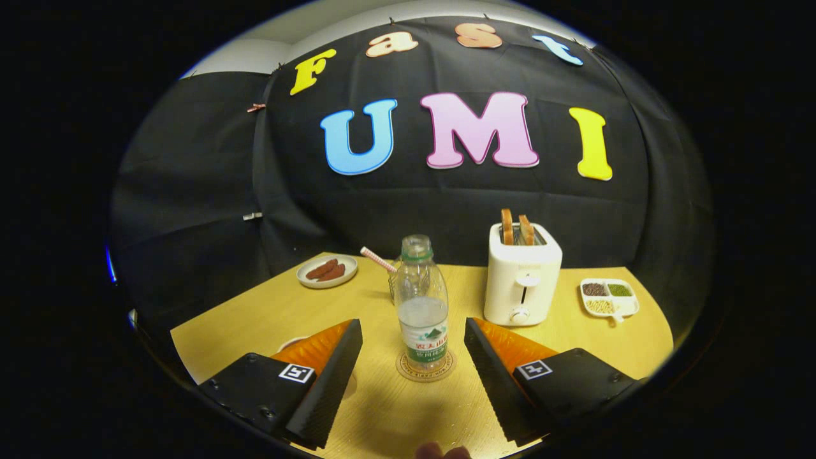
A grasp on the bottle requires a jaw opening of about 2.0 inches.
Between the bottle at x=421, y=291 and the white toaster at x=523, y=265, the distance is 6.5 inches.
